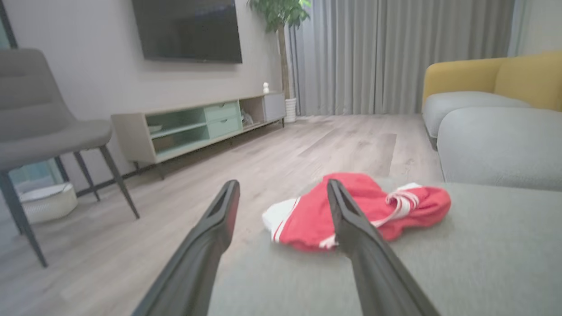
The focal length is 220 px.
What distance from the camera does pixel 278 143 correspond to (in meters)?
2.390

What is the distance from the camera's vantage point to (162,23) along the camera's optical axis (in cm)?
183.5

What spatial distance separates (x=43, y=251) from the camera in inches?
37.61

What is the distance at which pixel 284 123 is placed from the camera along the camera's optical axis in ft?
11.579

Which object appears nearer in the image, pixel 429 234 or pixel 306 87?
pixel 429 234

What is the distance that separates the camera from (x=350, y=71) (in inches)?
143.80

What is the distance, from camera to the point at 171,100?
2086mm

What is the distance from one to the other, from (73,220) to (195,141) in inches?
41.58

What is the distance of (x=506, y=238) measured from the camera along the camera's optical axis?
0.849 feet

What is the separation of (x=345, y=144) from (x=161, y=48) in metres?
1.815

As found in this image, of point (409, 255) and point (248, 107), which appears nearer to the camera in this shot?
point (409, 255)

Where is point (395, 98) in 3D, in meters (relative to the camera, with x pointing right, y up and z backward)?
(1.785, 0.925, -3.449)

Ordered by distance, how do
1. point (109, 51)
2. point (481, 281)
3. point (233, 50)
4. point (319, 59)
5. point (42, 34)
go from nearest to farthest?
1. point (481, 281)
2. point (42, 34)
3. point (109, 51)
4. point (233, 50)
5. point (319, 59)

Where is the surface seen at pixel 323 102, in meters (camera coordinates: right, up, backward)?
(0.757, 0.989, -4.007)

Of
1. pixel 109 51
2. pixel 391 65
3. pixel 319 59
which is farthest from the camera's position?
pixel 319 59

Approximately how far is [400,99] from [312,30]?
1.838 m

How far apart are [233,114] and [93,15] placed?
49.71 inches

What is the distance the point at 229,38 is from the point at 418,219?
2.767 meters

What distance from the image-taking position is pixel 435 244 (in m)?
0.269

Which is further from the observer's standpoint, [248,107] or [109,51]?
[248,107]

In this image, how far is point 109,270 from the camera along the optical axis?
2.667ft

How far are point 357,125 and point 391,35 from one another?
1545 mm

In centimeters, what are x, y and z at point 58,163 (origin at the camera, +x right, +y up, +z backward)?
(-149.1, -3.7, -141.9)
